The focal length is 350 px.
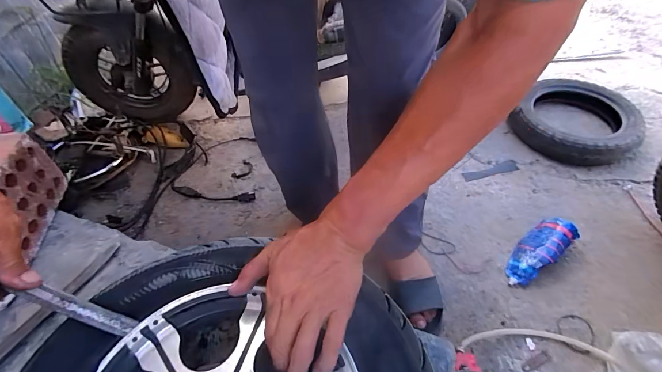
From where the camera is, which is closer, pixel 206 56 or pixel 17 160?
pixel 17 160

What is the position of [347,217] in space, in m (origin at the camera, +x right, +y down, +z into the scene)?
(0.017, 0.032, 0.349)

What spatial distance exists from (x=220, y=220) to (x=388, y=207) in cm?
77.4

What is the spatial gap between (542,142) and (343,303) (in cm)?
104.9

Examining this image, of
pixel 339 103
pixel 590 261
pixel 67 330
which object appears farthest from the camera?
pixel 339 103

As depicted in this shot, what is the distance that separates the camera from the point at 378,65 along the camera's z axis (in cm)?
48.8

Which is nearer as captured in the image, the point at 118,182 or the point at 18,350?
the point at 18,350

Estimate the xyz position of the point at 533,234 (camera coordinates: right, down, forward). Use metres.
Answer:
(0.525, 0.126, 0.900)

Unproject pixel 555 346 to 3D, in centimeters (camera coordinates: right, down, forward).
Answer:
(47.4, 33.9, 73.4)

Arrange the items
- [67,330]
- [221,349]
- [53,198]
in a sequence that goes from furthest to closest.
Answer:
[53,198]
[221,349]
[67,330]

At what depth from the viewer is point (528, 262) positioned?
2.773ft

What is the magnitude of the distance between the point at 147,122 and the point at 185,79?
0.227 metres

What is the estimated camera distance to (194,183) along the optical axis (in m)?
1.100

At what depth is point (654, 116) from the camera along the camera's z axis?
124.7 centimetres

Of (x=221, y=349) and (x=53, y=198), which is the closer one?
(x=221, y=349)

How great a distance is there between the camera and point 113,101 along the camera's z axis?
1213mm

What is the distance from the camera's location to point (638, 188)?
3.318 ft

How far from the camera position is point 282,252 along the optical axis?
1.184 feet

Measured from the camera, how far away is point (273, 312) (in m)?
0.337

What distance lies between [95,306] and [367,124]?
1.410ft

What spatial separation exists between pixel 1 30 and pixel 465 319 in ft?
5.363

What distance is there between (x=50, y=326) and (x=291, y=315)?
1.068 feet

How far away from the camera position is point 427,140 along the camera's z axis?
306mm
